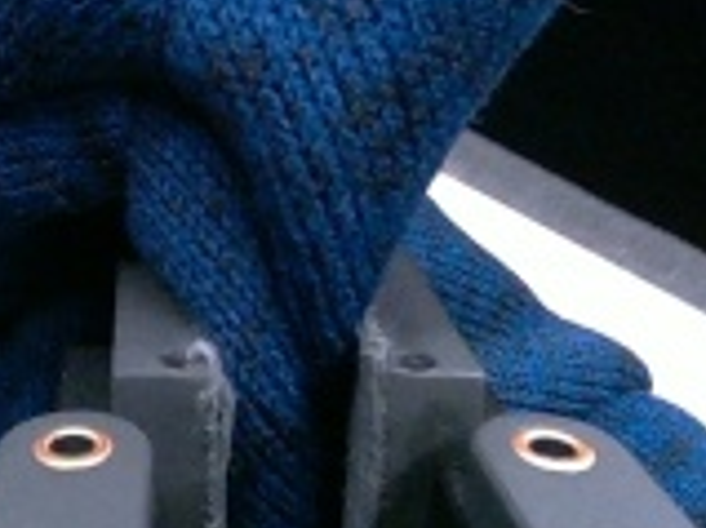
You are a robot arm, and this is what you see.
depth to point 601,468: 74 mm.
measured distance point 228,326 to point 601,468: 31 mm.
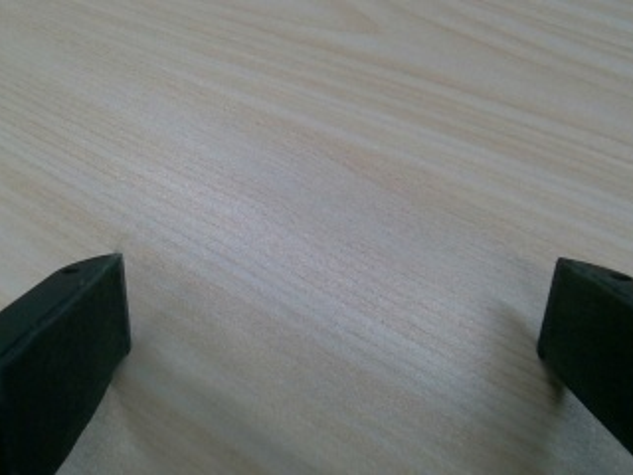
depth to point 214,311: 104 mm.
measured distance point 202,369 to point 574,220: 104 mm.
